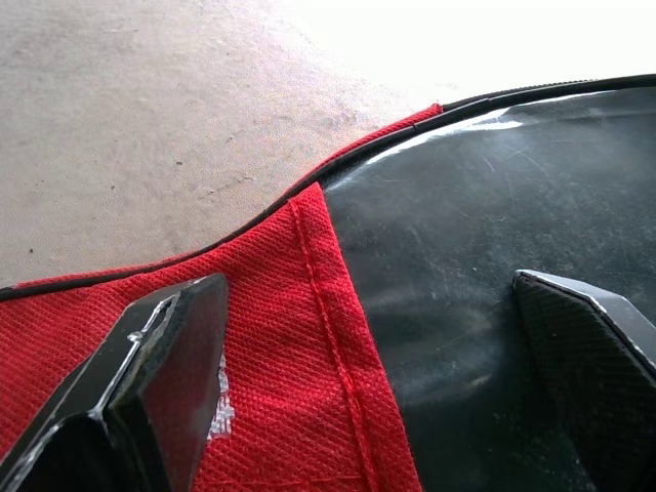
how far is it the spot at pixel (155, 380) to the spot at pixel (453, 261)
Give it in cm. Around 7.5 centimeters, point to point.
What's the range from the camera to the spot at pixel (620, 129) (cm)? Around 12.6 centimeters.
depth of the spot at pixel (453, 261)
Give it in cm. Depth: 10.4 centimeters.
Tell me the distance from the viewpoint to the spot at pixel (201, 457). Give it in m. About 0.076 meters.
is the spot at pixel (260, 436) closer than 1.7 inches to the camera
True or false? false
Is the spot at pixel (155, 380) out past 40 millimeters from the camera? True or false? true
